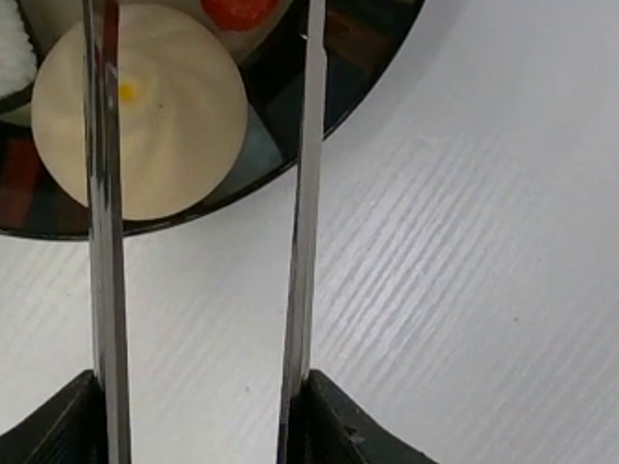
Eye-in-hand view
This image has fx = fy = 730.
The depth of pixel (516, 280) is 256 mm.
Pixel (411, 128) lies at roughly 242 mm from the camera.
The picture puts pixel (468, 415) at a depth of 266 mm.
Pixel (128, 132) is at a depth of 185 mm.
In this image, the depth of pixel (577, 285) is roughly 258 mm.
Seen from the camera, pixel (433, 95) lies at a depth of 240 mm.
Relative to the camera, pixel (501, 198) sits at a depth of 249 mm.
